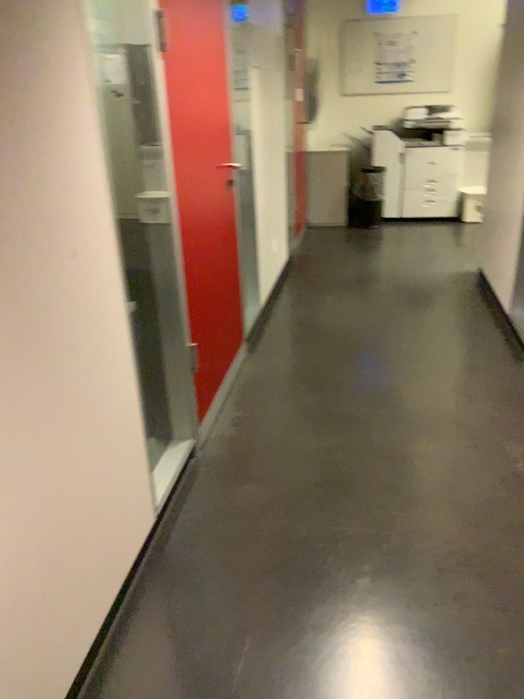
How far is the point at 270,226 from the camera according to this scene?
4.34m

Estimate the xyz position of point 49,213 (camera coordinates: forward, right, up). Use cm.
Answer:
(125, -46, 28)

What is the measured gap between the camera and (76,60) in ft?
4.50

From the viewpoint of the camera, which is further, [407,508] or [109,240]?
[407,508]

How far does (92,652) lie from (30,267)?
41.3 inches

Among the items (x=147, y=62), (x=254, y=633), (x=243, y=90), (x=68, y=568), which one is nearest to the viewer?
(x=68, y=568)

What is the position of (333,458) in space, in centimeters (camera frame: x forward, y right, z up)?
(234, 29, -47)

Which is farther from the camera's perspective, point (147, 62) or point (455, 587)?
point (147, 62)

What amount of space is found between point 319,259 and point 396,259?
2.12 ft

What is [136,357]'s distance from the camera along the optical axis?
2.24 m

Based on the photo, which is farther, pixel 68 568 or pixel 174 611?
pixel 174 611

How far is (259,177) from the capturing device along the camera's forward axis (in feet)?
13.0

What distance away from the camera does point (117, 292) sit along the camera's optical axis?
1694 millimetres

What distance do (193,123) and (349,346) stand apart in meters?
1.53

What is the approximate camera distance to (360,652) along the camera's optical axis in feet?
5.02

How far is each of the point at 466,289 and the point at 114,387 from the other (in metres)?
3.16

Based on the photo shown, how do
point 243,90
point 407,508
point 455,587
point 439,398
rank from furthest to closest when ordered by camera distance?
1. point 243,90
2. point 439,398
3. point 407,508
4. point 455,587

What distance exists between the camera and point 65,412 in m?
1.35

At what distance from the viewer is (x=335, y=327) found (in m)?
3.58

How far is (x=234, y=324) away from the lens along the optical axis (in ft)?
10.6

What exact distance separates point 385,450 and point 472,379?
80cm

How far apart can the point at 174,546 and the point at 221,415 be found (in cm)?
85

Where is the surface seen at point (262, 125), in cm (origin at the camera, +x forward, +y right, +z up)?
(399, 1, 150)
